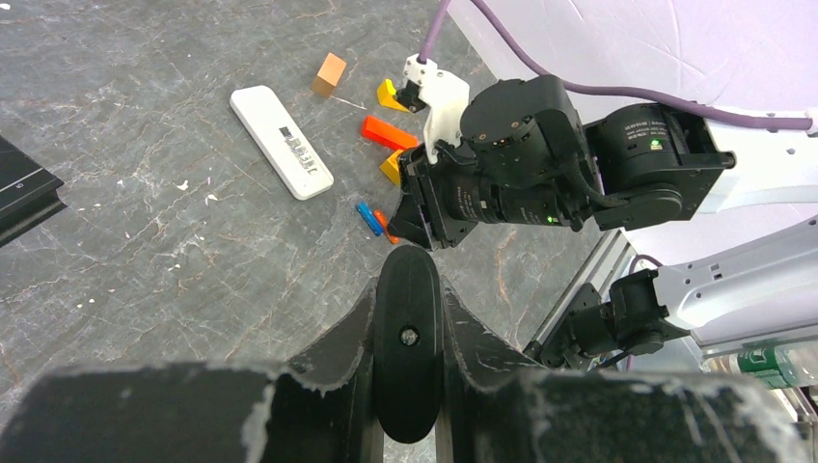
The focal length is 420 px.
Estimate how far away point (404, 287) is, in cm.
9.8
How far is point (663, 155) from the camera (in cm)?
26.8
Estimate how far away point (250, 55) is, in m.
0.470
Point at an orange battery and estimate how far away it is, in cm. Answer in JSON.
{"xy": [379, 212], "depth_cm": 47.1}
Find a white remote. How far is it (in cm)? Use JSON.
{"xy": [257, 105], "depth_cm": 42.4}
